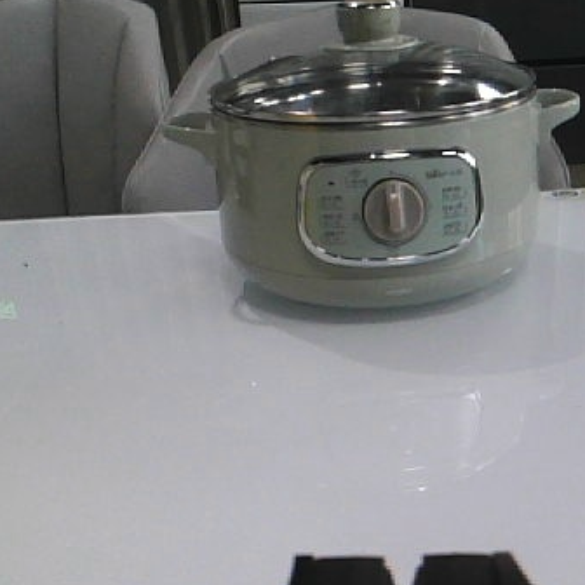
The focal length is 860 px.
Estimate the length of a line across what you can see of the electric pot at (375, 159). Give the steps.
True span ≈ 25.9 cm
Opposite edges: (215, 85), (528, 245)
Apparent span = √((528 − 215)² + (245 − 85)²) = 352 px
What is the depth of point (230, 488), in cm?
43.8
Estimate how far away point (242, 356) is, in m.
0.57
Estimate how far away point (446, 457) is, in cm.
45.3
